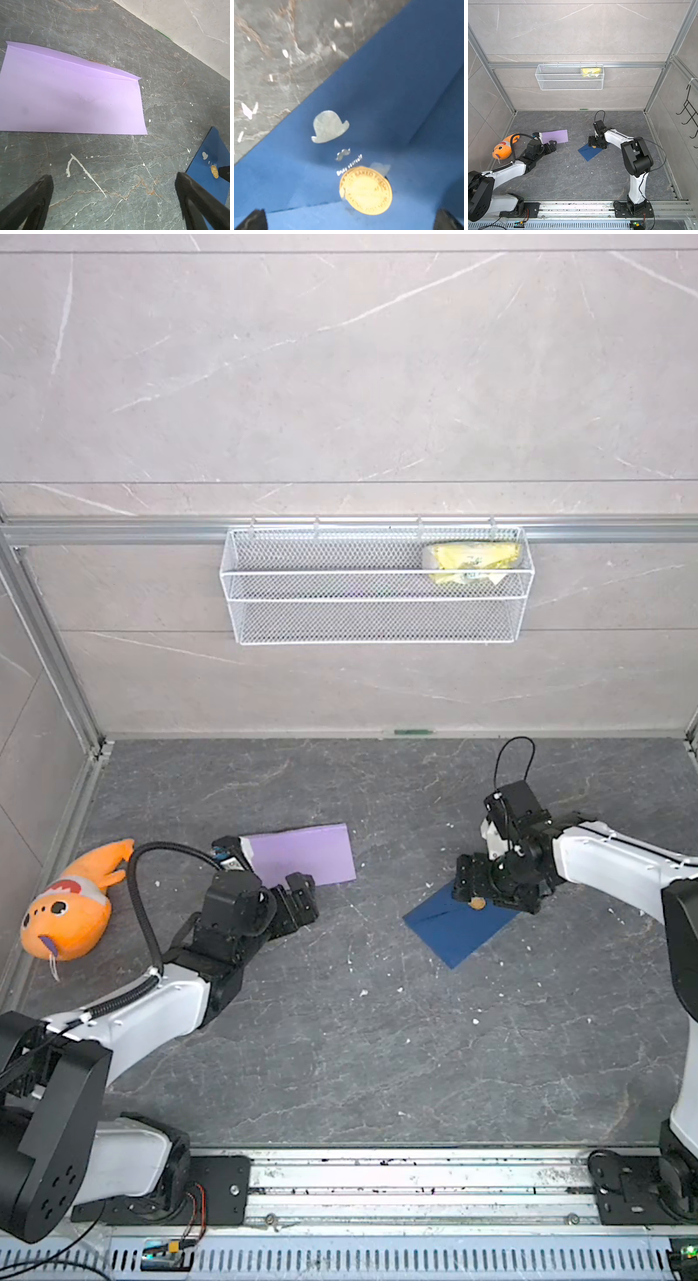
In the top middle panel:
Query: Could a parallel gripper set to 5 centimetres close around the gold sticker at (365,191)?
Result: yes
